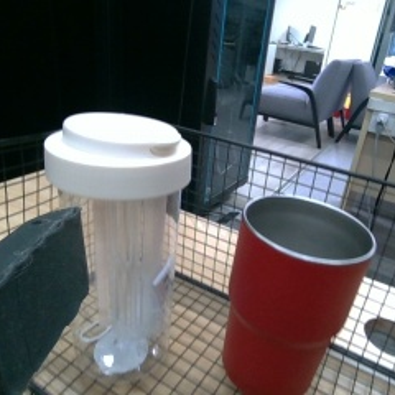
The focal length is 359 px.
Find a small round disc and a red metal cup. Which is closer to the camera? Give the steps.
Small round disc: at (391, 336), depth ≈ 34.5 cm
Red metal cup: at (298, 288), depth ≈ 20.0 cm
Comparison: 20.0 < 34.5
Closer to the camera: red metal cup
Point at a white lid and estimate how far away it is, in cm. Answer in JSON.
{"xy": [119, 161], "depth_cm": 18.5}
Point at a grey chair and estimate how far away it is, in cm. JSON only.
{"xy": [310, 94], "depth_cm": 318.6}
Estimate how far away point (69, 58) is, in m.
1.313
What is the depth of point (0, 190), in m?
0.523
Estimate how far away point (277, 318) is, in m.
0.213
